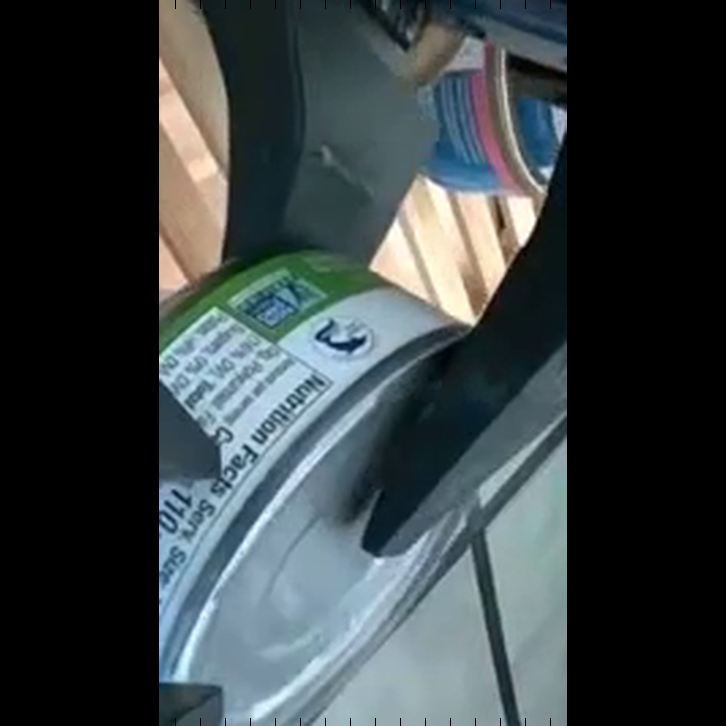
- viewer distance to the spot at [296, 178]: 5.5 inches
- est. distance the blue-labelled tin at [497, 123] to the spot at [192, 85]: 3.6 inches
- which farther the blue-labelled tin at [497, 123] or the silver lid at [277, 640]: the blue-labelled tin
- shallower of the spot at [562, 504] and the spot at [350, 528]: the spot at [350, 528]
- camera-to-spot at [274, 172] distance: 5.6 inches
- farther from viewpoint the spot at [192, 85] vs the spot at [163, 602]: the spot at [192, 85]
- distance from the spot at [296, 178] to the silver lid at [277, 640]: 2.8 inches
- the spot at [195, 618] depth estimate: 4.3 inches
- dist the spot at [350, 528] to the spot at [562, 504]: 109.0 inches
